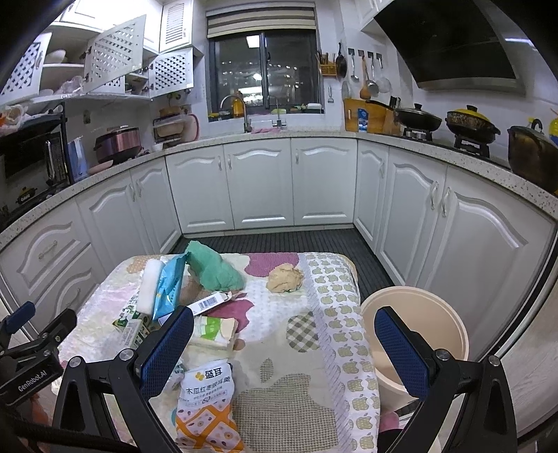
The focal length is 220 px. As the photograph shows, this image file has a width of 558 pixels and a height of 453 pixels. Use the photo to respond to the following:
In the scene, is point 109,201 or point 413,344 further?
point 109,201

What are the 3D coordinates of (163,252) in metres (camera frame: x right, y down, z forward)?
(-0.812, 0.037, 1.336)

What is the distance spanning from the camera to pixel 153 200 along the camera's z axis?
119.7 cm

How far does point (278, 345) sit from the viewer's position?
27.9cm

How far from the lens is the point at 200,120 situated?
5.400ft

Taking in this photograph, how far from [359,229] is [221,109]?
5.275ft

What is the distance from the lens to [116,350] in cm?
25.0

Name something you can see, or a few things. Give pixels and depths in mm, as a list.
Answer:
- beige bin (435, 319): 395 mm
- table (314, 383): 224 mm
- orange-white snack bag (206, 404): 177 mm
- dark mat (279, 240): 1553 mm

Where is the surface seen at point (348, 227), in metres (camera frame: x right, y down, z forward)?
(0.539, -0.162, 1.654)

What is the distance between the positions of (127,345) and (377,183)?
1279 mm

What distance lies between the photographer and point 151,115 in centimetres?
139.6

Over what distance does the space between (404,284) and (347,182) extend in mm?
868

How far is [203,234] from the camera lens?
5.433ft

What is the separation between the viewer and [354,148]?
132.6cm

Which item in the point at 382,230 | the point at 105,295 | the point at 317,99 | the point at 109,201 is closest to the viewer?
the point at 105,295

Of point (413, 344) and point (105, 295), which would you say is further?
point (105, 295)

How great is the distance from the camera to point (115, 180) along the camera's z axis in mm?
806

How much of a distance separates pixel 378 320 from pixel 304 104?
2.138 meters
